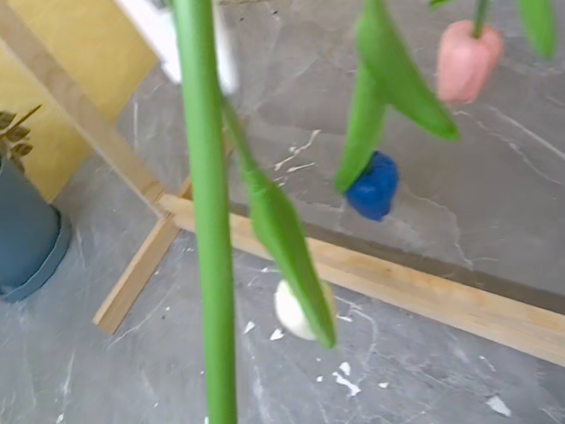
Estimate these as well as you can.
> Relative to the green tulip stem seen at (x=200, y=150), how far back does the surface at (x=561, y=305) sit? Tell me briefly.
Estimated 29.2 cm.
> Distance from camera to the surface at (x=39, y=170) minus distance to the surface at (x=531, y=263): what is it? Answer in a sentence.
The surface at (x=39, y=170) is farther by 34.8 cm.
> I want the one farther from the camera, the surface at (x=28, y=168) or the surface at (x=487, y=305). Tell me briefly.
Probably the surface at (x=28, y=168).
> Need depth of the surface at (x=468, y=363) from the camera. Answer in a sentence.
I'd estimate 36.0 cm.
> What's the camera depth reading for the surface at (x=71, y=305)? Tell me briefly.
Approximately 55.2 cm.
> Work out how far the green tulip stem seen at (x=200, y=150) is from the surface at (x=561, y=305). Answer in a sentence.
The distance is about 35.5 cm.
